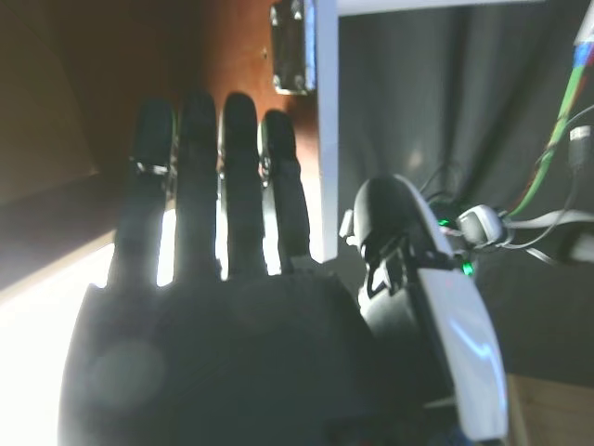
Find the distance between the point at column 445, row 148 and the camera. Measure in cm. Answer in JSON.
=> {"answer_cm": 74.1}
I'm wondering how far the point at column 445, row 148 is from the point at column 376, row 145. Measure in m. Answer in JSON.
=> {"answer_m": 0.174}
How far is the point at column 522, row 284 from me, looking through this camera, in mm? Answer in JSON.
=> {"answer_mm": 847}
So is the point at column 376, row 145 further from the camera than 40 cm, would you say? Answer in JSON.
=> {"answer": true}
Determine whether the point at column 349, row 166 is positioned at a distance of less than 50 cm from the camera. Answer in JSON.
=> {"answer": false}
